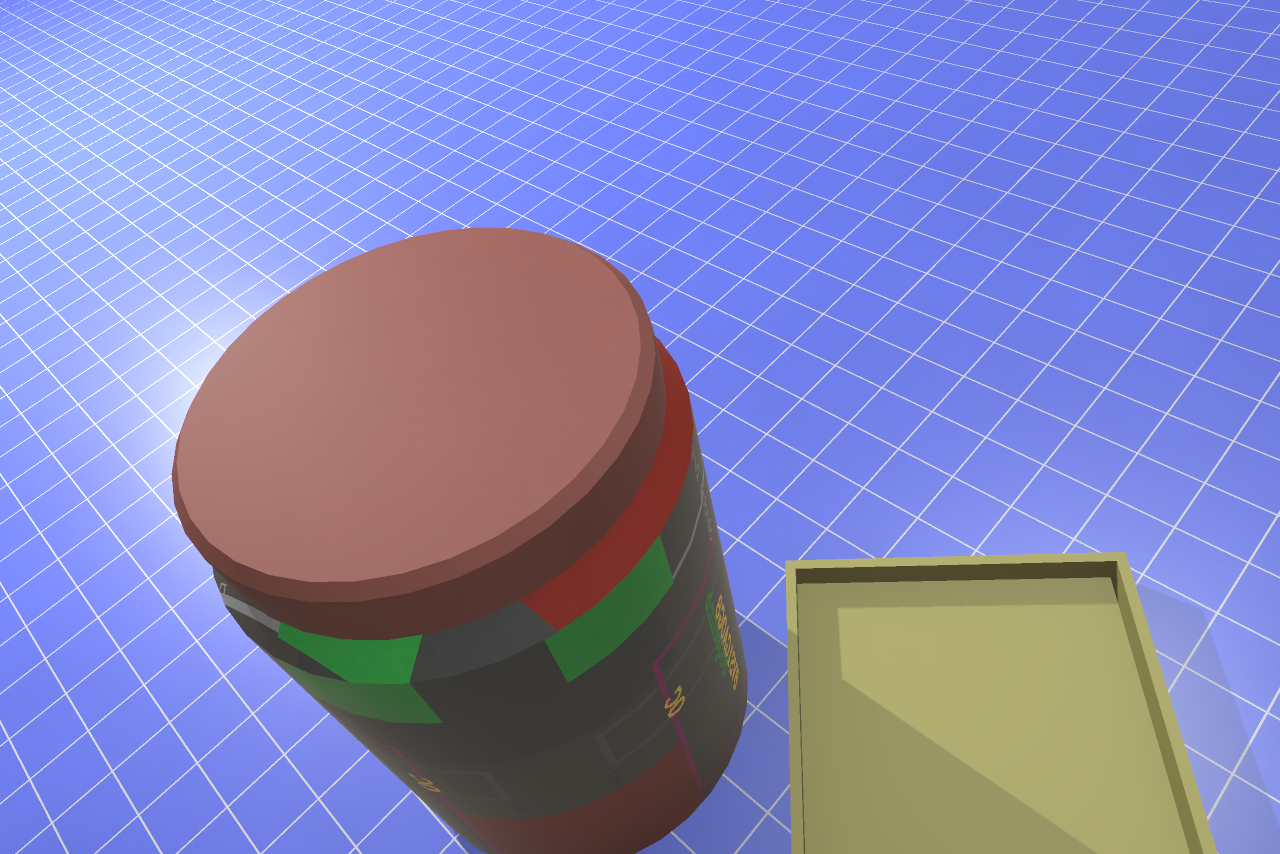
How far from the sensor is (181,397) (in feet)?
1.164

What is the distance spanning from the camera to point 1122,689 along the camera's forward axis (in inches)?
8.39

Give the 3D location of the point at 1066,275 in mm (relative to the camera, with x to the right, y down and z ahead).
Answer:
(146, -52, 309)

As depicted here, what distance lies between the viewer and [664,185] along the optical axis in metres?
0.388

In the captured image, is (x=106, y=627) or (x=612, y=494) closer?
(x=612, y=494)

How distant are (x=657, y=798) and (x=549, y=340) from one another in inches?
4.14

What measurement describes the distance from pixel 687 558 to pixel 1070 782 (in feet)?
0.374

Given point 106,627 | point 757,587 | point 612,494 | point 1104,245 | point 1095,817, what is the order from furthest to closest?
1. point 1104,245
2. point 106,627
3. point 757,587
4. point 1095,817
5. point 612,494

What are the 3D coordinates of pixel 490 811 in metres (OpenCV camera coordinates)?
(-0.029, 0.076, 0.178)

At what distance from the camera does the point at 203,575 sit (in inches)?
11.53

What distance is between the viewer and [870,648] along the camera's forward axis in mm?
231

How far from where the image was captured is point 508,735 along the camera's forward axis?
0.151 m

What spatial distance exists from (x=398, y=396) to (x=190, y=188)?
0.390 meters

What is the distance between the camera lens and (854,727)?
219 millimetres

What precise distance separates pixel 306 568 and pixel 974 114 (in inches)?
13.76

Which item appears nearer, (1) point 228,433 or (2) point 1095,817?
(1) point 228,433

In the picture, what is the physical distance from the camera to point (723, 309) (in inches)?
12.98

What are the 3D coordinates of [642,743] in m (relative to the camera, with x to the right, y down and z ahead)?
(0.000, 0.061, 0.173)

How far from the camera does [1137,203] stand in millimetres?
326

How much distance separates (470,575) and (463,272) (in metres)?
0.064

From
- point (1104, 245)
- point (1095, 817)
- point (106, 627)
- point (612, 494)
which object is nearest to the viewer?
point (612, 494)

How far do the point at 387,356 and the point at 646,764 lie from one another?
9.4 centimetres

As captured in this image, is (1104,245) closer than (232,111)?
Yes
